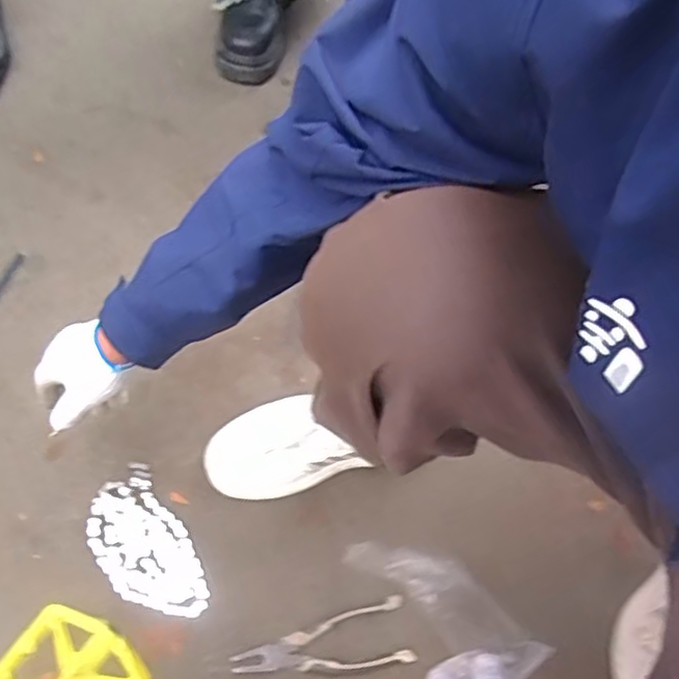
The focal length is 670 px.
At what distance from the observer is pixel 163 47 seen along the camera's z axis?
3.674 feet

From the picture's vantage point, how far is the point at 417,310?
34.5 cm

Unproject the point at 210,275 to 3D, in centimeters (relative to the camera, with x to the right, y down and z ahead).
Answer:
(-9.6, -4.5, 49.4)

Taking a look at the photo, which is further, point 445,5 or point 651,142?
point 445,5

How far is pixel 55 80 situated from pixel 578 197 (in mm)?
997

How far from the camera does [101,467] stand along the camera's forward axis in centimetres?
77.1

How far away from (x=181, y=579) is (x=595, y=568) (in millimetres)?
472

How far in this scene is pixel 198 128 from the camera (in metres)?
1.037

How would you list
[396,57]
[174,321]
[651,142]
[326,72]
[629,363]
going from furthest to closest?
[174,321]
[326,72]
[396,57]
[629,363]
[651,142]

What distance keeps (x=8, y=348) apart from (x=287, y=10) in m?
0.660

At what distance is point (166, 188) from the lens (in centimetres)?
98.5

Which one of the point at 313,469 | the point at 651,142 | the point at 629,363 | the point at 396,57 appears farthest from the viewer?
the point at 313,469

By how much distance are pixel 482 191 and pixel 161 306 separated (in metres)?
0.273

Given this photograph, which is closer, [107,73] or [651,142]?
[651,142]

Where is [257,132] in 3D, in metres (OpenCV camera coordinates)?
(-0.128, -0.301, 1.051)

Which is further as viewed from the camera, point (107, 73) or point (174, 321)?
point (107, 73)

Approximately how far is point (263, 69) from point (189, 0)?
22.6 cm

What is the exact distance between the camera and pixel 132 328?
1.869ft

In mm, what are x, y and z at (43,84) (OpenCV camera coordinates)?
(-459, -388, 1048)

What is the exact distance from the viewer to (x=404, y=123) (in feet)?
1.153

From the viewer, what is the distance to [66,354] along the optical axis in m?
0.647

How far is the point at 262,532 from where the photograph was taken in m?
0.764

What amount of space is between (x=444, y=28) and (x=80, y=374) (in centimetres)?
46.8
